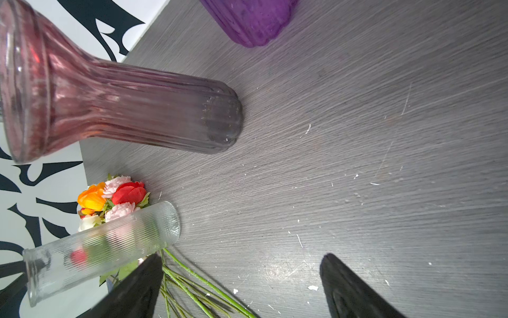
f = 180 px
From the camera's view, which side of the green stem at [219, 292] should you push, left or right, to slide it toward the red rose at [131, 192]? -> right
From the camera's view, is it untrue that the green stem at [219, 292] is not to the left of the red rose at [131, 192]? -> no
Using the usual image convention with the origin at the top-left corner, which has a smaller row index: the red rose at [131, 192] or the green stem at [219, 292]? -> the red rose
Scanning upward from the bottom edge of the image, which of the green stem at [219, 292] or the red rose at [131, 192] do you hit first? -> the green stem
